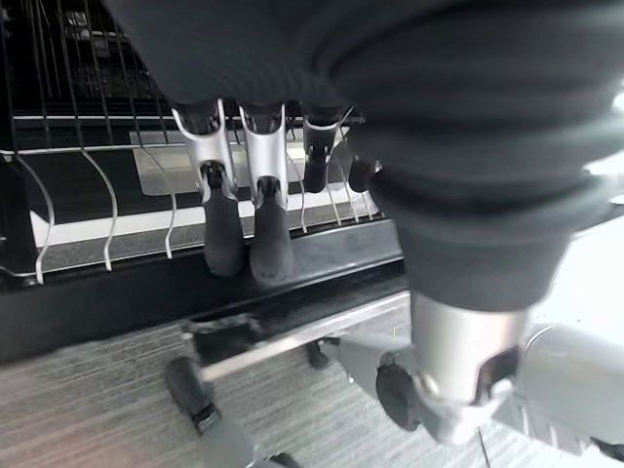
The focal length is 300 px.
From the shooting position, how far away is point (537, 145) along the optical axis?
1.76 inches

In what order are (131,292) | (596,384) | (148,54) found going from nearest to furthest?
(148,54)
(131,292)
(596,384)

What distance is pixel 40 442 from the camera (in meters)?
0.52

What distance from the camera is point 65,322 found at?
0.301ft

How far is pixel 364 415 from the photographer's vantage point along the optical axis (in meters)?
0.78

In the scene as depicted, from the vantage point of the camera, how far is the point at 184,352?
63.4 cm

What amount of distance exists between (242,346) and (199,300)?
0.02 meters

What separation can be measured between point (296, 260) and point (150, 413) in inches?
25.34

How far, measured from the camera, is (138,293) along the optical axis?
102 mm

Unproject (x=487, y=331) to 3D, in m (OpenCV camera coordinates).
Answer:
(0.037, 0.018, 0.065)

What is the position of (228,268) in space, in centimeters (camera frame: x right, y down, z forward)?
(-3.2, 0.7, 11.1)

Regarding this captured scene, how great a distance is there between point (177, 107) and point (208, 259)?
5.0 cm

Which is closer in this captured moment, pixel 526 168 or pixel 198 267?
pixel 526 168

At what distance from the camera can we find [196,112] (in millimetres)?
93

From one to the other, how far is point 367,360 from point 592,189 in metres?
0.54

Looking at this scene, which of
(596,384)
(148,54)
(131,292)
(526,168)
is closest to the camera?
(526,168)

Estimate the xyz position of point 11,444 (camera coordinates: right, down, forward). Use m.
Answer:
(-0.523, 0.332, 0.504)

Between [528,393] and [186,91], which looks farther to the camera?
[528,393]

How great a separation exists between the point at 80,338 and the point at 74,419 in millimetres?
650

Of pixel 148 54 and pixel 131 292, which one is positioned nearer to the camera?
pixel 148 54

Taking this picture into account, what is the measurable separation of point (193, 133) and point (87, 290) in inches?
2.41

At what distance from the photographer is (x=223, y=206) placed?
0.382 ft

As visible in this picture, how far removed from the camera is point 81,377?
56.0 cm
